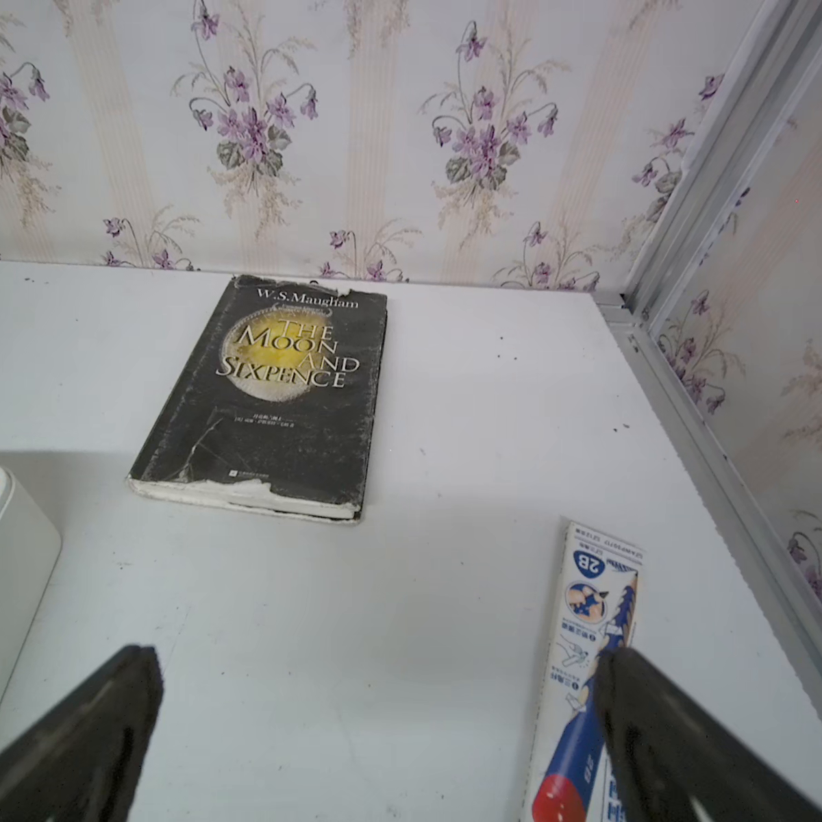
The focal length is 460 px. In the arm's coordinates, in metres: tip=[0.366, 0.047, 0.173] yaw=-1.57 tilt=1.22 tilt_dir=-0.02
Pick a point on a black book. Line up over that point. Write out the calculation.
Black book: pixel (261, 435)
Where the gripper would land: (347, 783)
Error right in the image ≈ -0.068 m
Error up in the image ≈ 0.178 m
Image right, in the arm's axes = (cos(yaw), sin(yaw)) = (cos(-1.57), sin(-1.57)) = (0.001, -1.000)
Image up, in the arm's axes = (-sin(yaw), cos(yaw)) = (1.000, 0.001)
Move = error right · image right + error up · image up = -0.068 · (0.001, -1.000) + 0.178 · (1.000, 0.001) = (0.178, 0.068) m
Target = tip + move = (0.366, 0.047) + (0.178, 0.068) = (0.544, 0.115) m
Distance to move = √(0.178² + 0.068²) = 0.191 m
Lined up already (within 0.02 m)? 0.191 ≥ 0.02, so no
